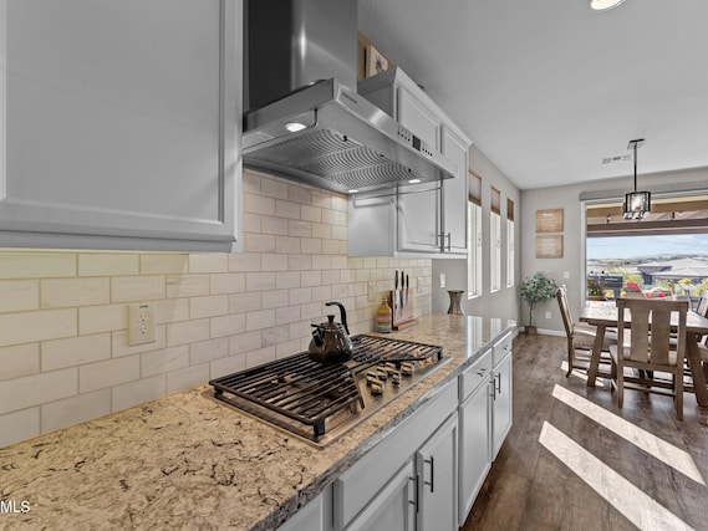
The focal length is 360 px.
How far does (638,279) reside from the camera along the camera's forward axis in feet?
20.0

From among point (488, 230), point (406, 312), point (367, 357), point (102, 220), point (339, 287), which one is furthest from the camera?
point (488, 230)

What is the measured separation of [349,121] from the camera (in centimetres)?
103

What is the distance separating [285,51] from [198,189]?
65 centimetres

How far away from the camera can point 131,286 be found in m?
1.03

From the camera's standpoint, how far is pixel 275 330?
1.50 m

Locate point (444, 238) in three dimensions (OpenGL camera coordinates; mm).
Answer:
(561, 169, -2266)

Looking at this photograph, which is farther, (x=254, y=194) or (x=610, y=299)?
(x=610, y=299)

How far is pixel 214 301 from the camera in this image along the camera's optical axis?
1257 millimetres

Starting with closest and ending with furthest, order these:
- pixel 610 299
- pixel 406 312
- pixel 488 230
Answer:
1. pixel 406 312
2. pixel 488 230
3. pixel 610 299

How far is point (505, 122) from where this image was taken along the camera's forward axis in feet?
11.3

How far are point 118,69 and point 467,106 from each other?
114 inches

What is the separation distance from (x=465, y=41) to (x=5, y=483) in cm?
263

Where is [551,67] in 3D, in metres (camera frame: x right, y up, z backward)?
(1.32, 1.32, -2.47)

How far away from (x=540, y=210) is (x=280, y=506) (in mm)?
6832

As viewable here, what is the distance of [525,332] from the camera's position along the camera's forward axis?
6429 millimetres

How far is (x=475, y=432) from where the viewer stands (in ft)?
5.91

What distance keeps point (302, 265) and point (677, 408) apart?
3472 millimetres

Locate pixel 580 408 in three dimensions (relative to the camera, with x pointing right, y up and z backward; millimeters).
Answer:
(1992, -1266, -3270)

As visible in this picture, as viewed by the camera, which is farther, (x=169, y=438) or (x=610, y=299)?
(x=610, y=299)

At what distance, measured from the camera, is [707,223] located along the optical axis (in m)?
5.59

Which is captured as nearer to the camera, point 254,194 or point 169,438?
point 169,438

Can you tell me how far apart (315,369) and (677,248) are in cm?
692
